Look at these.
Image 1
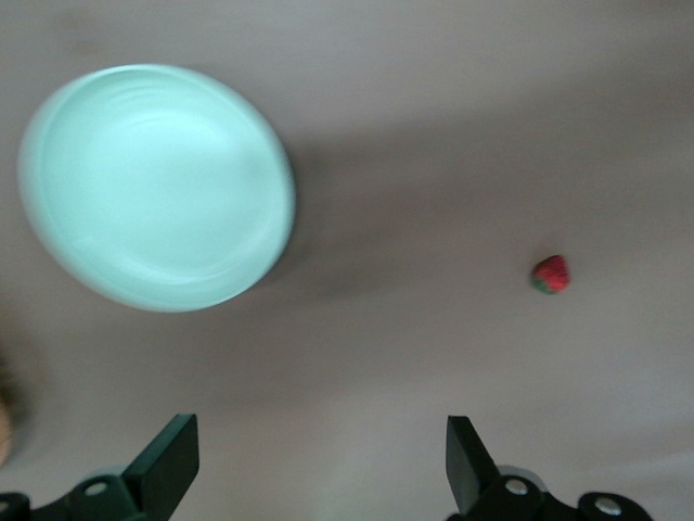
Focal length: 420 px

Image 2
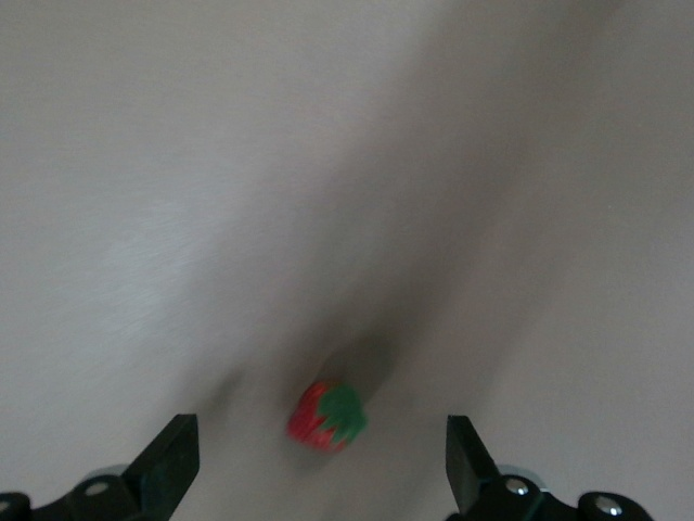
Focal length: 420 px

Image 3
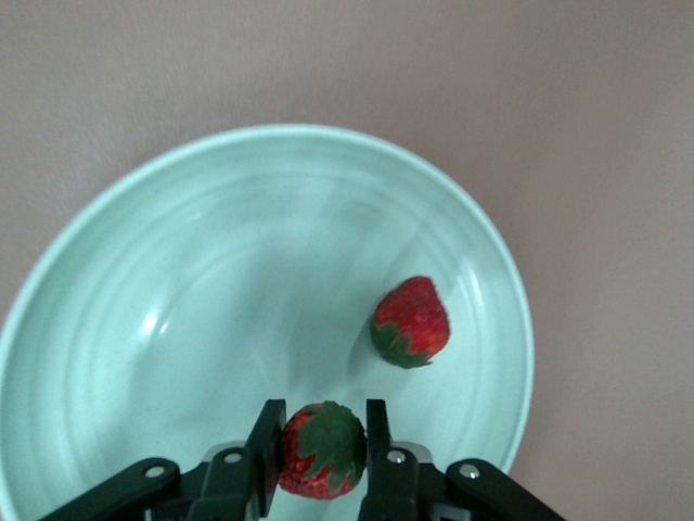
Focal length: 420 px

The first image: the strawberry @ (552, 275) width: 4 cm.
